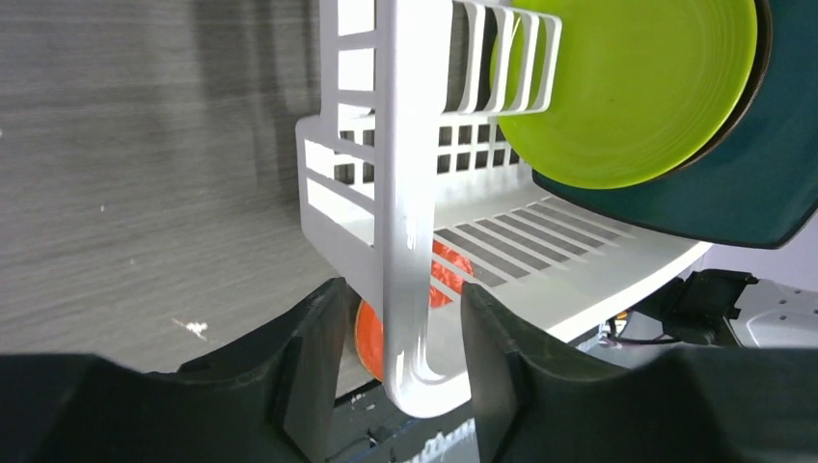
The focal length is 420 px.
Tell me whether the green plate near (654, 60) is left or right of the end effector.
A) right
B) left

A) right

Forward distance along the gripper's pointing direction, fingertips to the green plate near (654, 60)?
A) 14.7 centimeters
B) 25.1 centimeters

A) 14.7 centimeters

